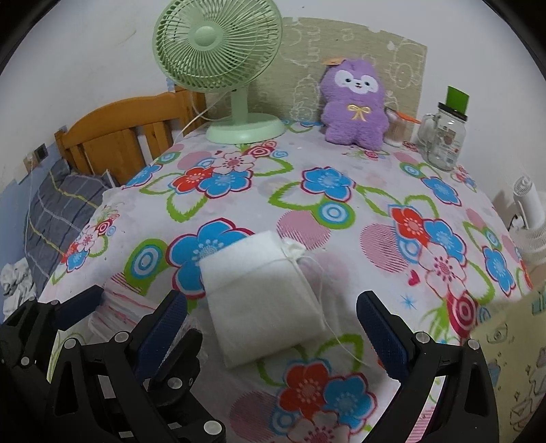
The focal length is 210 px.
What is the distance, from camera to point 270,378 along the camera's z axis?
11.5 cm

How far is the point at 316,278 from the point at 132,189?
0.299m

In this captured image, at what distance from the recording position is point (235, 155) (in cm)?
32.9

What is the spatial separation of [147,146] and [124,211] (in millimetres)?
511

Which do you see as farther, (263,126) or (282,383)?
(263,126)

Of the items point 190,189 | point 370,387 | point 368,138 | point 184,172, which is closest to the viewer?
point 370,387

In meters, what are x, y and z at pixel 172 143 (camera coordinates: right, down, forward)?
(-0.319, -0.292, 0.581)

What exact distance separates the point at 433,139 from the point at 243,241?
43.7cm

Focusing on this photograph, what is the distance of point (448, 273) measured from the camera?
16.1 cm

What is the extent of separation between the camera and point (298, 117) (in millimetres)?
475

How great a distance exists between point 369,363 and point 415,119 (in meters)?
0.446

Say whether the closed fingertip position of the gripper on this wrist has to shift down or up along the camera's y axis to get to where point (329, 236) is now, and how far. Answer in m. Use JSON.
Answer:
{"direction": "up", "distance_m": 0.034}

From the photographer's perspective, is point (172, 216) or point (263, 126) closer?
point (172, 216)

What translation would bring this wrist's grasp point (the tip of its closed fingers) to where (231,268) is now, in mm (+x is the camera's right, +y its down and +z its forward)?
(-30, -11, 19)

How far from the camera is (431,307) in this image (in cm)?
13.9

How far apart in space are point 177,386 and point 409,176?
1.286ft

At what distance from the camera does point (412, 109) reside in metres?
0.371

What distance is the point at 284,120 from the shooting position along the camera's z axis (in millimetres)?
470

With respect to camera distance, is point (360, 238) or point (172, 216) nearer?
point (360, 238)

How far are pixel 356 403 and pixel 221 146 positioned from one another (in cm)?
41.3

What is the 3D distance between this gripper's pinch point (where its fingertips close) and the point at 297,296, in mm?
16

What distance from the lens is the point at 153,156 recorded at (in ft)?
1.982

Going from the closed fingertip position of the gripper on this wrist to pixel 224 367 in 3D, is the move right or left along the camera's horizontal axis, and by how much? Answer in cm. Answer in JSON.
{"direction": "left", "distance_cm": 3.3}

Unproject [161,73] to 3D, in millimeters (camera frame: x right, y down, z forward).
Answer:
(-318, -465, 414)

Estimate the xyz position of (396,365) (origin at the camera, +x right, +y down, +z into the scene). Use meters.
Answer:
(0.050, 0.052, 0.060)

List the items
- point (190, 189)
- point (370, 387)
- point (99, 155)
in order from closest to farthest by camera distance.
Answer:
point (370, 387) < point (190, 189) < point (99, 155)

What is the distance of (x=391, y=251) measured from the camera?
0.185 m
